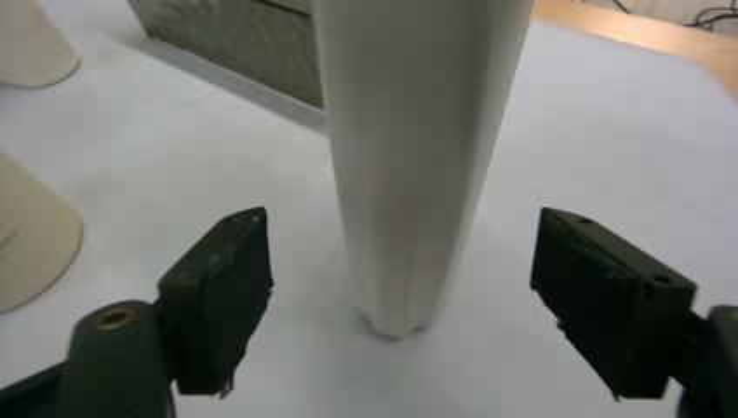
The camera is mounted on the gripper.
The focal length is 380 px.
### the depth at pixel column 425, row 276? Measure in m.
0.153 m

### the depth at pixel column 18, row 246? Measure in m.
0.194 m

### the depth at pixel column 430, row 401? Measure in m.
0.176 m

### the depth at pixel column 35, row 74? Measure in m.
0.315 m

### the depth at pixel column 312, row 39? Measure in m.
0.234 m

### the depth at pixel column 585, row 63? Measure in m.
0.310 m

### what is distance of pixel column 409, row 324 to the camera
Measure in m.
0.183 m

